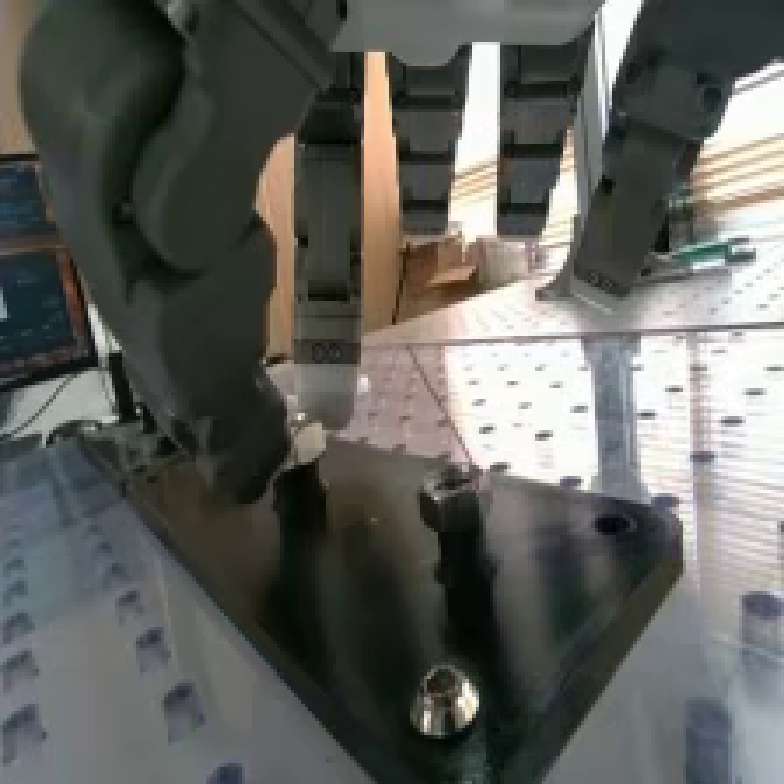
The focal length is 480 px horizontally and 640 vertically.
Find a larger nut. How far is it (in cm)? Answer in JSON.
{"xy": [453, 498], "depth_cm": 8.5}
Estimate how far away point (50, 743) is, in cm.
8.7
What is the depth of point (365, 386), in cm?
29.1
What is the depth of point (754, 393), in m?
0.15
